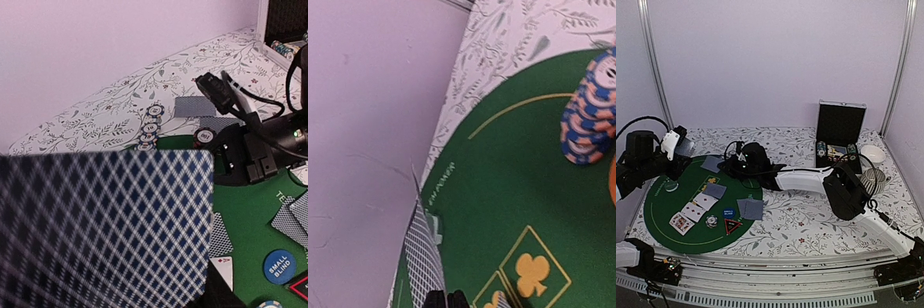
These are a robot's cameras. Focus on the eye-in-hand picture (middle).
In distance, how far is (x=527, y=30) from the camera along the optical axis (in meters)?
0.251

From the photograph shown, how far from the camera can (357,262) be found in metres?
0.446

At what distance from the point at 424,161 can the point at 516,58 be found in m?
0.279

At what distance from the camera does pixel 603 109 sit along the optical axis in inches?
5.18

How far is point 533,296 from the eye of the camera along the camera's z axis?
0.152 m

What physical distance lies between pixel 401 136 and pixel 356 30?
21.0 centimetres

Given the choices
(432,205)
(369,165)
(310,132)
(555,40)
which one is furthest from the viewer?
(369,165)

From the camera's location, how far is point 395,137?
45.9 centimetres

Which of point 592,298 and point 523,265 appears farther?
point 523,265

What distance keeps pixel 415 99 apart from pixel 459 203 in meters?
0.254

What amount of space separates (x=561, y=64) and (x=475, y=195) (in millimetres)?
141

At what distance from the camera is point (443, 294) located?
0.277 feet

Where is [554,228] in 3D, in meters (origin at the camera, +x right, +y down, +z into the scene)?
(0.059, 0.046, 0.157)

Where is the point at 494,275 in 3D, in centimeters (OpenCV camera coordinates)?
(2.7, 9.4, 19.2)

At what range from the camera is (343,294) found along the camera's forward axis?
437 millimetres

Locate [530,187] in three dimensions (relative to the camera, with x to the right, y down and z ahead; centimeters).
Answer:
(5.0, 2.4, 19.0)

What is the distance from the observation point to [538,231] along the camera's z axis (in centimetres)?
16.8

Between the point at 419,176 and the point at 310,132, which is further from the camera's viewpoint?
the point at 419,176

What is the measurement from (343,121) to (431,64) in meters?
0.189

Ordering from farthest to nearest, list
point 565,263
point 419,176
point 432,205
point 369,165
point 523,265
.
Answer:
point 419,176 > point 369,165 > point 432,205 > point 523,265 > point 565,263

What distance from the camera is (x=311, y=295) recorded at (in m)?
0.411

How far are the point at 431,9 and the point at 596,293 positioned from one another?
50.9 cm

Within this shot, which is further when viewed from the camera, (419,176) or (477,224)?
(419,176)
